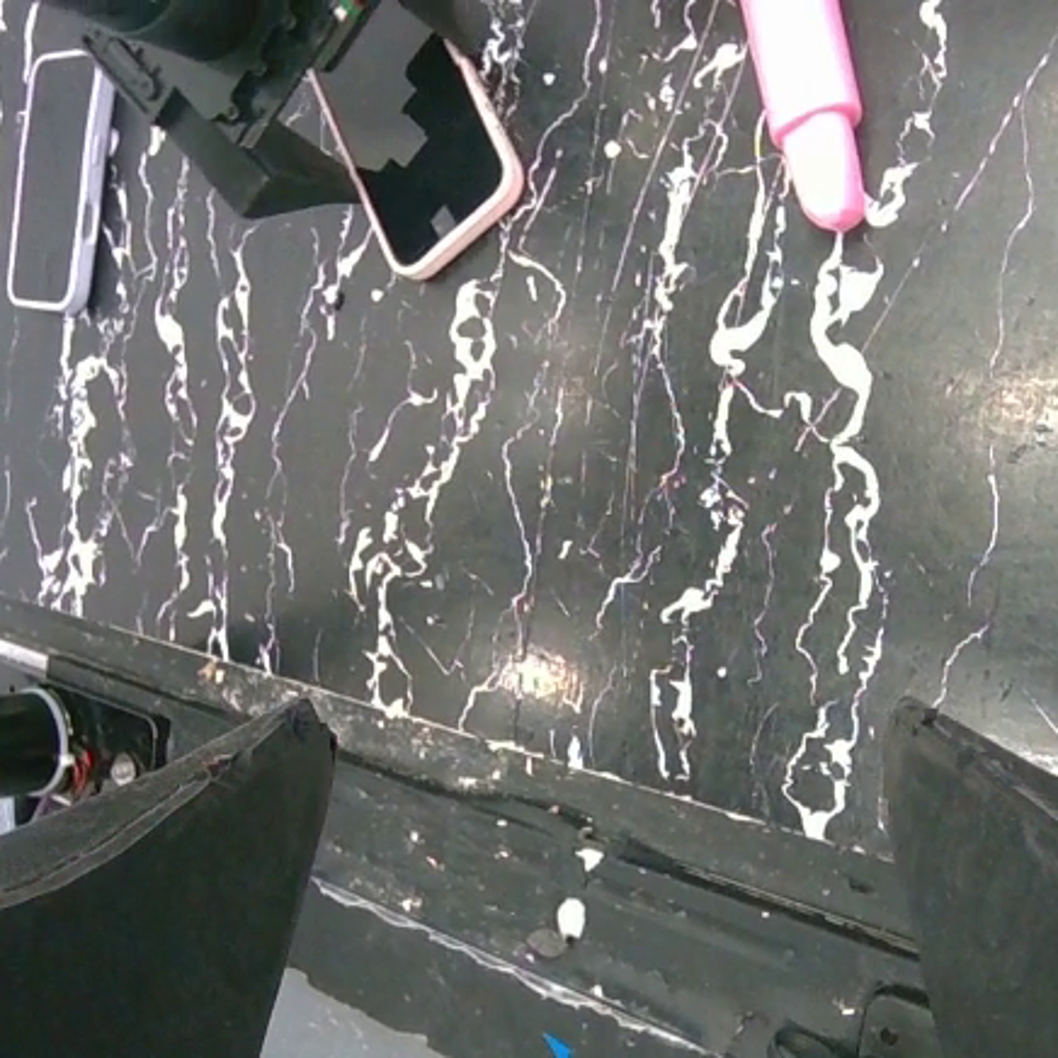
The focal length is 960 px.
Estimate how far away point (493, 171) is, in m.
0.406
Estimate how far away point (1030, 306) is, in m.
0.312
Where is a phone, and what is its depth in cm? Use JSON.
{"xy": [64, 146], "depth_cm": 56.4}
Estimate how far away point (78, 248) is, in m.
0.556
